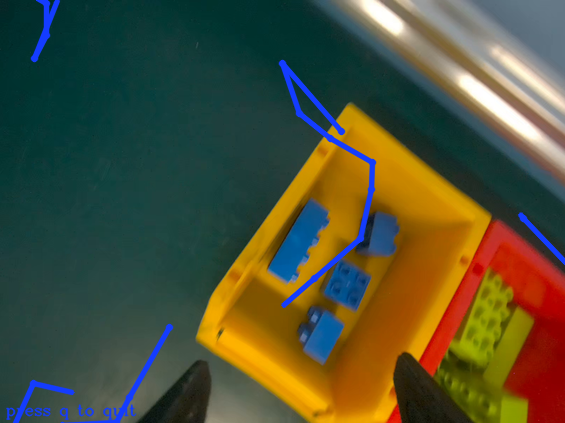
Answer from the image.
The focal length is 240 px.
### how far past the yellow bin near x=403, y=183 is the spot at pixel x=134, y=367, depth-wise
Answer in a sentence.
The offset in depth of the spot at pixel x=134, y=367 relative to the yellow bin near x=403, y=183 is 0.031 m.

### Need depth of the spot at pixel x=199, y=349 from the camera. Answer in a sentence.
The spot at pixel x=199, y=349 has a depth from the camera of 0.200 m.

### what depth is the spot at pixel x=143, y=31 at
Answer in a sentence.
The spot at pixel x=143, y=31 is at a depth of 0.246 m.

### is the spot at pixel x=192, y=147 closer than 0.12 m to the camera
no

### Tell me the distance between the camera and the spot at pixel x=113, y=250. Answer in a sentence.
From the viewpoint of this photo, the spot at pixel x=113, y=250 is 0.212 m away.

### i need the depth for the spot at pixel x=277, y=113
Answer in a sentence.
The spot at pixel x=277, y=113 is at a depth of 0.238 m.

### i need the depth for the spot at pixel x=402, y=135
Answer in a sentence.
From the lens, the spot at pixel x=402, y=135 is about 0.239 m away.

